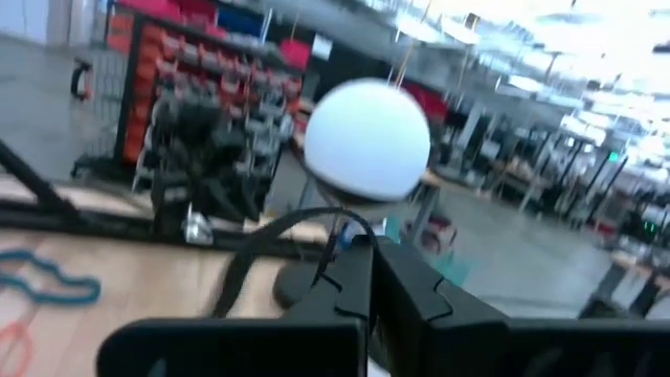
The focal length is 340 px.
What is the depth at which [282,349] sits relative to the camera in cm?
3.5

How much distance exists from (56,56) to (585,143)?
761.9cm

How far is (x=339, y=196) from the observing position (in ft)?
1.671

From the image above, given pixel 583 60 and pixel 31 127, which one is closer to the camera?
pixel 31 127

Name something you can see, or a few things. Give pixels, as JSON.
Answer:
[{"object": "black rubber band", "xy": [245, 256]}]

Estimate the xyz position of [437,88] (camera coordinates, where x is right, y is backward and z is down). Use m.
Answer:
(1.504, -5.060, -1.532)

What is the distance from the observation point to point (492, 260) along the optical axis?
3586 mm

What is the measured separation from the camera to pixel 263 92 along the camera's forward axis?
7.018 feet

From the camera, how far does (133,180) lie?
2.357 m

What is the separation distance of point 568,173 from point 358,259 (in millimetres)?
6114

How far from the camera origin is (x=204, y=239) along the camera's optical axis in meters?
0.655

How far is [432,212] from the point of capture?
3.360 m

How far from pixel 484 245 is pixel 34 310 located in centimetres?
411.3

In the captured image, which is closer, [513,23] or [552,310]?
[552,310]

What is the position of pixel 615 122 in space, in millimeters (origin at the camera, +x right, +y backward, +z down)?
(3969, -4781, -983)

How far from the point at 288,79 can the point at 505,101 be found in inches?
158.62

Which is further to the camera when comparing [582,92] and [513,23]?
[582,92]

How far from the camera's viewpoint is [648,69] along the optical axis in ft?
14.521
